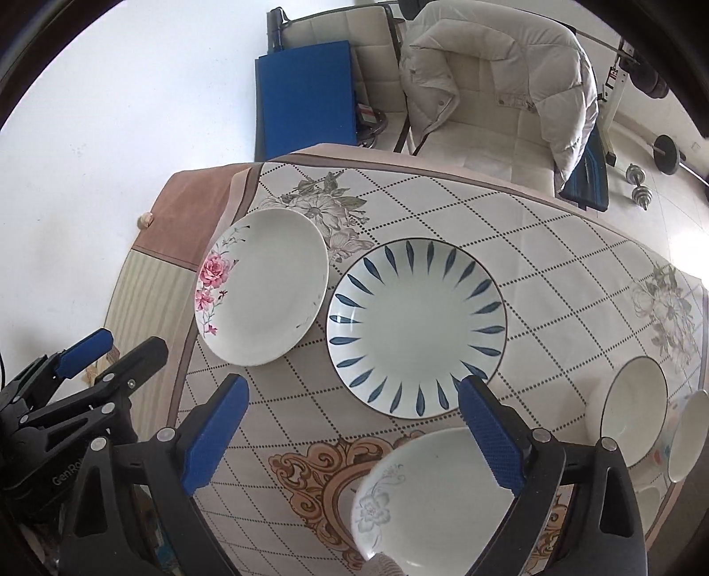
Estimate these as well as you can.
Query: Tell me how far into the scene pixel x=543, y=318 sits, measured from the camera.
Result: It's about 241 millimetres away.
Query: What's the camera depth reading for pixel x=526, y=321?
Result: The camera is 247 millimetres from pixel x=526, y=321.
Query: Which one is less deep in the scene, pixel x=269, y=368 or pixel x=341, y=138?
Result: Pixel x=269, y=368 is closest.
Query: Estimate how far pixel x=253, y=192 lies from pixel x=269, y=368 in the physical scene.
Result: About 284 millimetres.
Query: Along the viewing direction, how far away is pixel x=253, y=192?
Result: Roughly 406 millimetres from the viewpoint.
Query: For this image, is pixel x=460, y=498 less than 300 millimetres away from the camera? Reply YES or NO.
Result: YES
